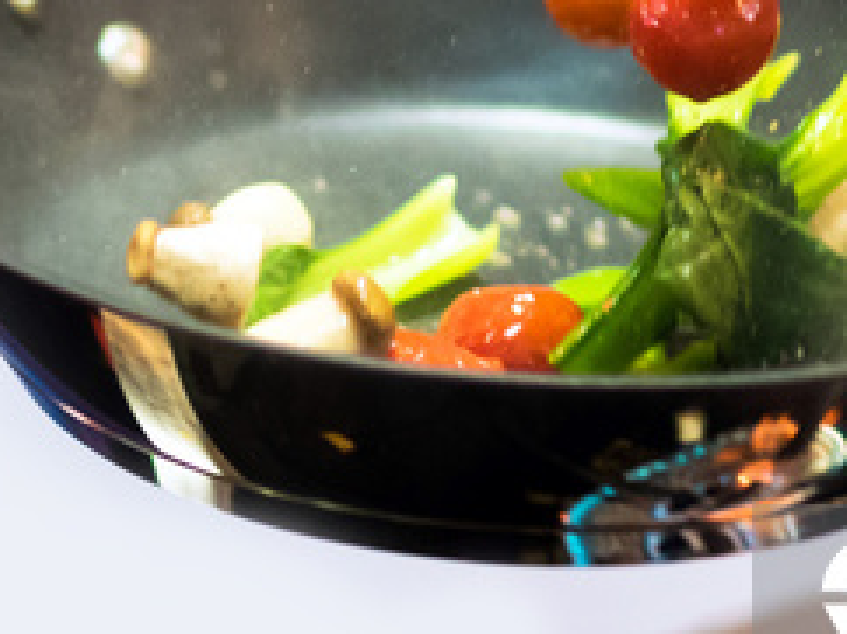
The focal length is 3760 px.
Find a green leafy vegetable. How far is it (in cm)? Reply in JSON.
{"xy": [729, 267], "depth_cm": 65.5}
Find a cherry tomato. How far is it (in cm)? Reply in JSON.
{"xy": [705, 26], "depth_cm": 64.9}
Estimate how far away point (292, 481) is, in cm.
62.5
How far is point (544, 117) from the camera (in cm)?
82.0
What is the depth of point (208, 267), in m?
0.697
